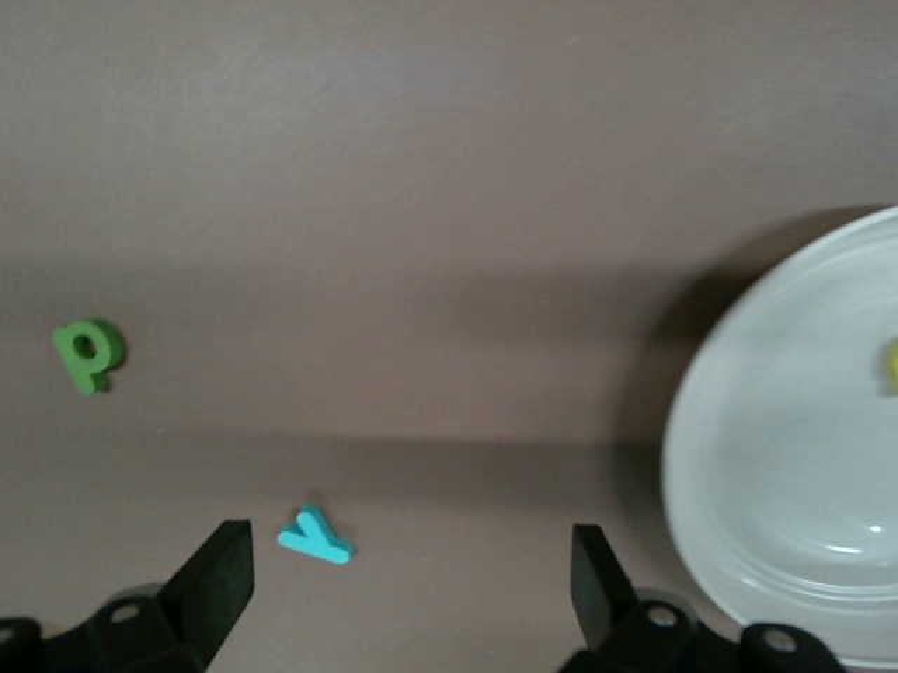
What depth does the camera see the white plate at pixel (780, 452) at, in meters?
about 0.232 meters

